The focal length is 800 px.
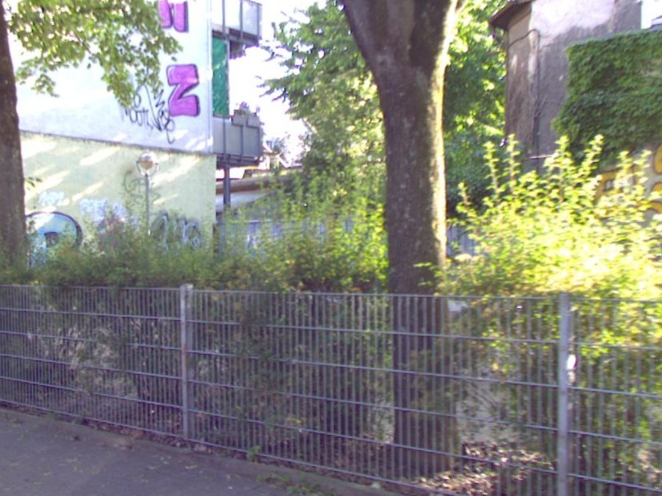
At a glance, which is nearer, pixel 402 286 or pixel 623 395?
pixel 623 395

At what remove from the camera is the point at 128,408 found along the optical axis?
270 inches

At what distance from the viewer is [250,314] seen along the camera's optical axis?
5664mm

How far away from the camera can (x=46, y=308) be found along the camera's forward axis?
20.5 ft

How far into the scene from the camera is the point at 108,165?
17.6m

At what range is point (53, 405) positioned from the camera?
725cm

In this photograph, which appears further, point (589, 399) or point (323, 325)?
point (323, 325)

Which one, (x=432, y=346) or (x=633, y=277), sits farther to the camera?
(x=432, y=346)

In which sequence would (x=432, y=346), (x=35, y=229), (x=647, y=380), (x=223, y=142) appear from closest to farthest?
(x=647, y=380), (x=432, y=346), (x=35, y=229), (x=223, y=142)

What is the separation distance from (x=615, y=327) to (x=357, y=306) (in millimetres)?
1888

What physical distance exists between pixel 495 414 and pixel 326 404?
120 cm

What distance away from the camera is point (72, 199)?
16.8m

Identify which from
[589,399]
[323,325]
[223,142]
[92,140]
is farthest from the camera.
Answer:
[223,142]

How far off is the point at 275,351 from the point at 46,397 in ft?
10.1

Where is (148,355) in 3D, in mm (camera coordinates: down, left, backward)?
(740, 1295, -5541)

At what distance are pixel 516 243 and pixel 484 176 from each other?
11.8m

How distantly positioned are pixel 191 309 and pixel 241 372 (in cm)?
54

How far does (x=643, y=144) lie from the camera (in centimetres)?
1409

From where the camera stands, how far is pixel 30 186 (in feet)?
27.4

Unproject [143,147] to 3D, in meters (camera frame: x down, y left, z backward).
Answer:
(-2.32, 4.42, -18.59)

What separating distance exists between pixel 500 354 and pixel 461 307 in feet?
1.85

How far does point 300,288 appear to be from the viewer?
4976 mm

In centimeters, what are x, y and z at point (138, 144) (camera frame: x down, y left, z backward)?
(-238, 452, -1848)
